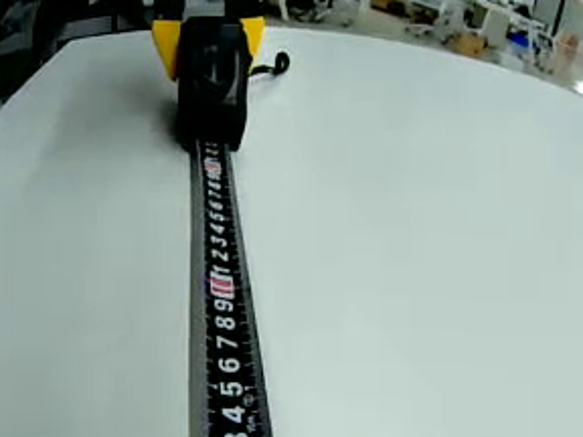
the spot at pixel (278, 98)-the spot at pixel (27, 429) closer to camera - the spot at pixel (27, 429)
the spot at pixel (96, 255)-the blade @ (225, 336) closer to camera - the blade @ (225, 336)
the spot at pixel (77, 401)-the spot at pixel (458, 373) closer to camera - the spot at pixel (77, 401)
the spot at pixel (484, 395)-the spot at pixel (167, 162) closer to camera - the spot at pixel (484, 395)
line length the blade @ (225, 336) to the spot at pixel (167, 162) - 14.7 cm
